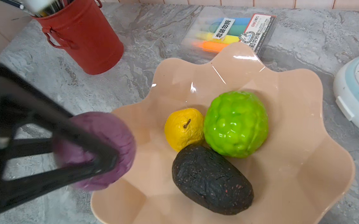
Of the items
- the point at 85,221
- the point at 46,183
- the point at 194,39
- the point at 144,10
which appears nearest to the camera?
the point at 46,183

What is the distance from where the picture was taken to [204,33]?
37.7 cm

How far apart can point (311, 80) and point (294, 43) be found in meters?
0.14

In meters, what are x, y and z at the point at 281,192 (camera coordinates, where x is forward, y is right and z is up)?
(0.198, 0.102, -0.076)

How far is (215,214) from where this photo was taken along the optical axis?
22.0cm

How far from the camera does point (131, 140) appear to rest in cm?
17.4

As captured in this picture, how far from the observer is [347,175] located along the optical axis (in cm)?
15.1

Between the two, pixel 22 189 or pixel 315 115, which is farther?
pixel 315 115

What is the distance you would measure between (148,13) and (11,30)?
450mm

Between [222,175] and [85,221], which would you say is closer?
[222,175]

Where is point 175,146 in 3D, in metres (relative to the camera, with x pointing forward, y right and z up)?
(0.250, -0.003, -0.039)

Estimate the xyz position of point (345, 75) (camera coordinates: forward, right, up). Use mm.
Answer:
(233, 194, 41)

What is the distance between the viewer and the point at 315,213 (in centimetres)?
15.8

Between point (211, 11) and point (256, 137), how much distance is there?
0.922ft

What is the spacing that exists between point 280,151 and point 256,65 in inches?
3.98

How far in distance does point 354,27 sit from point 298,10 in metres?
0.09

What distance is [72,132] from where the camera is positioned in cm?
13.5

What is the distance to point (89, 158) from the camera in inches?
5.98

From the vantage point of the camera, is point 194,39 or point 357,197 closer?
point 357,197

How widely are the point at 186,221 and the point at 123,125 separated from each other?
123 mm

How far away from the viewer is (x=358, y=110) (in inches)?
8.35

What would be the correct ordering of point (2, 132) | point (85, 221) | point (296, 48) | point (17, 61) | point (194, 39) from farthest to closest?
point (17, 61) → point (194, 39) → point (296, 48) → point (85, 221) → point (2, 132)

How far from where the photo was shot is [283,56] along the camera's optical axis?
319 millimetres
